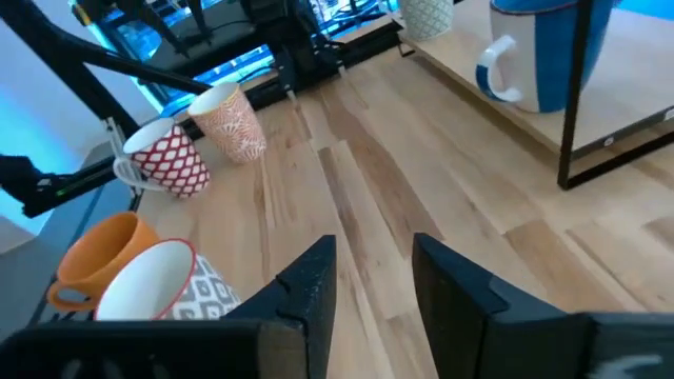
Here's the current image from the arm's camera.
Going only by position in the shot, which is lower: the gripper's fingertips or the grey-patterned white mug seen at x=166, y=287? the grey-patterned white mug seen at x=166, y=287
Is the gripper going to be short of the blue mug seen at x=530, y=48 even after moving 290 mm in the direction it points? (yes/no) no
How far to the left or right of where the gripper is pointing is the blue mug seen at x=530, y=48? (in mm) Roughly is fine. 140 mm to the right
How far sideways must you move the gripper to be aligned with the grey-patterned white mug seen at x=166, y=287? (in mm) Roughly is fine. 166 mm to the left
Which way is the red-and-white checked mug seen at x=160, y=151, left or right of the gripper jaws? left
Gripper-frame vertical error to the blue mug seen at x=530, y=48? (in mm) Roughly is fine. 66 mm up
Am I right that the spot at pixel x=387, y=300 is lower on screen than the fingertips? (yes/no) yes
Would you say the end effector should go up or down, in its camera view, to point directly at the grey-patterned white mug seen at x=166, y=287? down
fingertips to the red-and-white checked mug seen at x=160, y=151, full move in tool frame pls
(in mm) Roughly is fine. 261 mm to the left, then 57 mm down, then 355 mm forward
